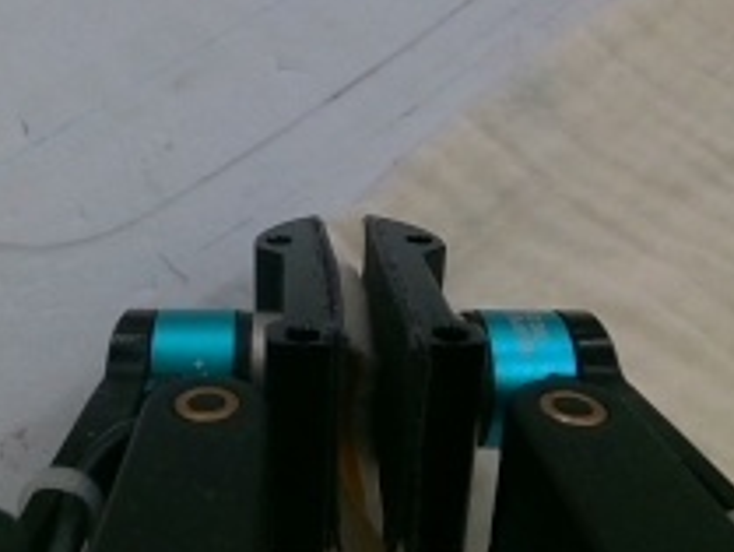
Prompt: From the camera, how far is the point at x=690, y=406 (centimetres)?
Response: approximately 12.2 centimetres

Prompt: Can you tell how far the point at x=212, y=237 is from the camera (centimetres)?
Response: approximately 12.2 centimetres

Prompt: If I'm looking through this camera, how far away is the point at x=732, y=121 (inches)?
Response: approximately 6.1 inches

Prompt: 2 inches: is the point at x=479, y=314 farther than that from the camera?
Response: yes

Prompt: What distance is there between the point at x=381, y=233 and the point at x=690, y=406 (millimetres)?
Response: approximately 58 millimetres

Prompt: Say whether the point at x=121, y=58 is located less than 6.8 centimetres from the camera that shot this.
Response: no

